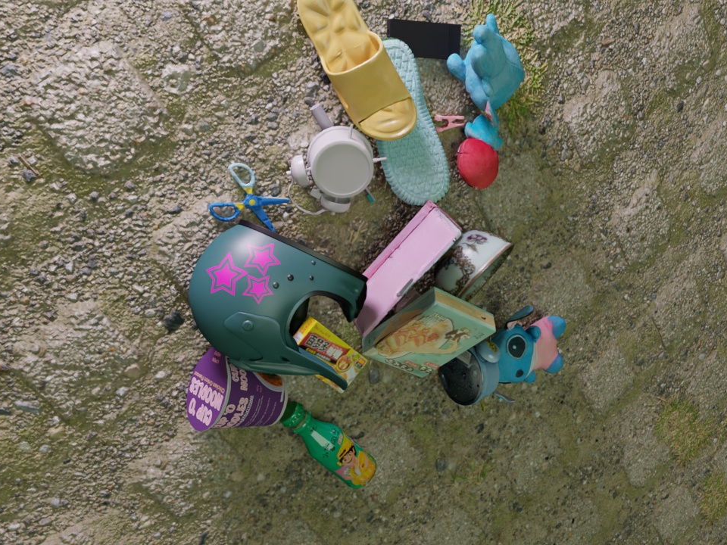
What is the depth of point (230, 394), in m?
1.038
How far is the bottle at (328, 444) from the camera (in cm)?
121.5
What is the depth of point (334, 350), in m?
1.167
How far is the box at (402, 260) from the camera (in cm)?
114.4
